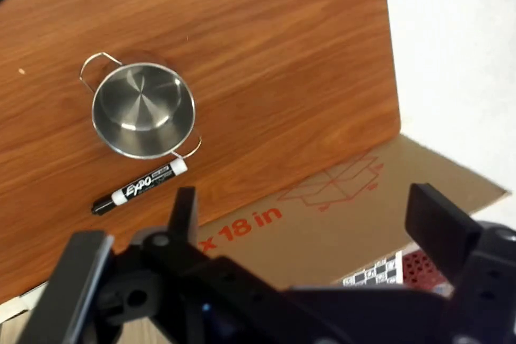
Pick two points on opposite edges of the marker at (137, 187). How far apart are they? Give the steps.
Actual span ~ 11.9 cm
Edge pixels: (91, 211), (184, 163)
Span in the image = sqrt((184 - 91)**2 + (211 - 163)**2) = 105 px
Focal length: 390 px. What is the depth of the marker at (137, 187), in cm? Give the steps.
Distance = focal length * actual span / span in the image = 390 * 11.9 / 105 = 44.2 cm
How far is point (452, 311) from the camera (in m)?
0.08
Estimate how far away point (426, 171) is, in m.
0.47
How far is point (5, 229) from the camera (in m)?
0.44
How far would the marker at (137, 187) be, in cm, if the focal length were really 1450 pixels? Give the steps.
Distance = focal length * actual span / span in the image = 1450 * 11.9 / 105 = 164.3 cm
